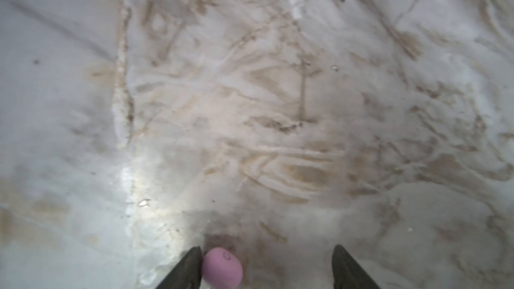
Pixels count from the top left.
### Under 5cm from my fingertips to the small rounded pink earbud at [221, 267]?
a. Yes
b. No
a

